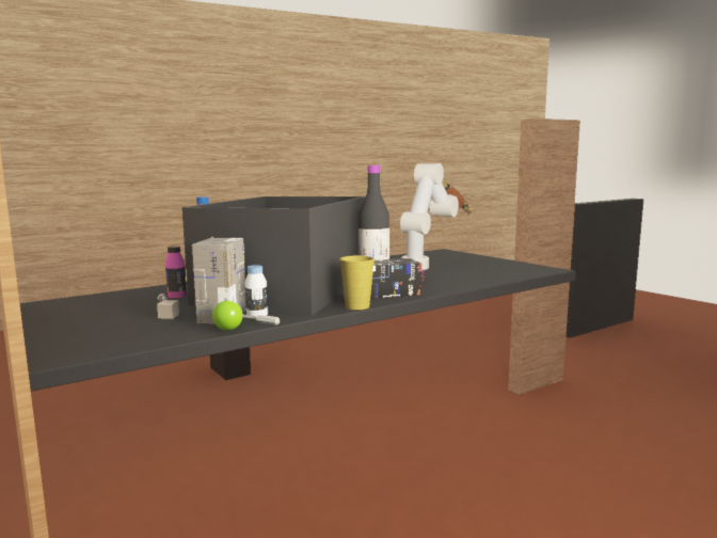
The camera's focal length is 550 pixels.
Find out if the spot at x=224, y=243 is farther than 1ft from the camera
Reply YES or NO. YES
Is it the ball seen at x=227, y=315 or the cup seen at x=356, y=281 that's farther from the camera? The cup
How far away from the viewer does the spot at x=297, y=226 sit, in feet? 3.6ft
What is the distance between the camera and the bottle seen at x=175, y=273, in feet? 4.2ft
Determine the distance from the cup seen at x=356, y=281 to the ball seen at x=227, y=315. In feet, please. 1.0ft
Give me the range from the camera to the spot at x=253, y=209. In feet, please. 3.7ft
the spot at x=418, y=254 or the spot at x=346, y=233 nearer to camera The spot at x=346, y=233
